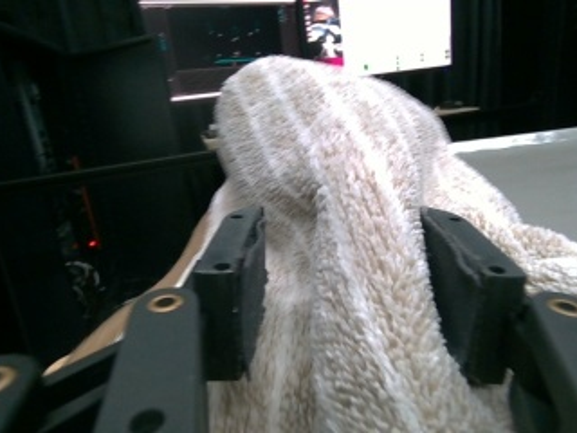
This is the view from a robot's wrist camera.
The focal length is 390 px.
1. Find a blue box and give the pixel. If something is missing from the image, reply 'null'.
null
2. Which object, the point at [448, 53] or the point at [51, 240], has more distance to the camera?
The point at [448, 53].
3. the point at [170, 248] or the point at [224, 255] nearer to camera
The point at [224, 255].
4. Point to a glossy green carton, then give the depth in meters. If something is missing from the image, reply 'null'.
null
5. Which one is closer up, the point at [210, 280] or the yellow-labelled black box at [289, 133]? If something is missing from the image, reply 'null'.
null
